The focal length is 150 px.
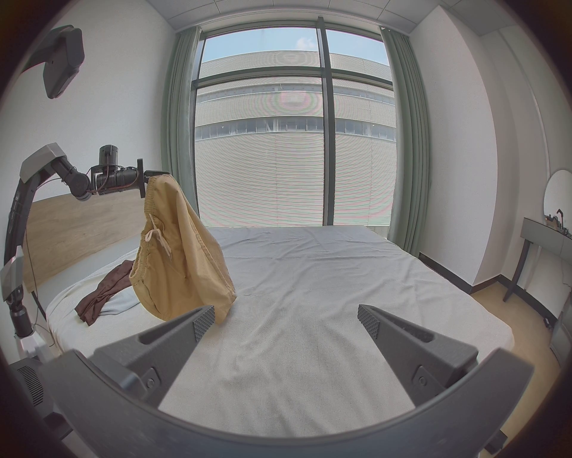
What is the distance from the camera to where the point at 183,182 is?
1.337 meters

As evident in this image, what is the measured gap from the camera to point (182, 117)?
1138 mm

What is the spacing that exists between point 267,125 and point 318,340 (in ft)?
5.629

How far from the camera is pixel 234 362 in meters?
0.288

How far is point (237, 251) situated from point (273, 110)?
56.34 inches

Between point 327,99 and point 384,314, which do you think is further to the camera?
point 327,99

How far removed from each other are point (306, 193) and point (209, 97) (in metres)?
1.557

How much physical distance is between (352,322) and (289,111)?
177.1 cm

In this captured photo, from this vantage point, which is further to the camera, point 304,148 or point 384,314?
point 304,148

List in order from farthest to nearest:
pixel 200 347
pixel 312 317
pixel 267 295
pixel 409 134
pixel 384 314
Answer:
pixel 409 134, pixel 267 295, pixel 312 317, pixel 200 347, pixel 384 314

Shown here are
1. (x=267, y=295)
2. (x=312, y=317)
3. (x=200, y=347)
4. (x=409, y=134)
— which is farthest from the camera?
(x=409, y=134)

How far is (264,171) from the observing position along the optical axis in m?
1.502

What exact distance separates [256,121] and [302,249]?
135.6cm

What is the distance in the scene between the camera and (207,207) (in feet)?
5.151

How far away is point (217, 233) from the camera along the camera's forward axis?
127.3 centimetres

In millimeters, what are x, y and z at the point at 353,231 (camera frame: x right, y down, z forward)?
(596, 20, 1286)

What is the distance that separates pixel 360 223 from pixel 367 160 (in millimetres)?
649

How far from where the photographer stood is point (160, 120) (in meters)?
1.129

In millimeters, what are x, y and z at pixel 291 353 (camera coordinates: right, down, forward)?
(14, 303, 315)

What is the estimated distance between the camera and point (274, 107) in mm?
1334

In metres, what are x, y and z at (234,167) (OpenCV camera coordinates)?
(-0.523, -0.635, 1.483)

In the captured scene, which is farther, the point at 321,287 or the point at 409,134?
the point at 409,134

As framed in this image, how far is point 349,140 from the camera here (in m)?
1.327
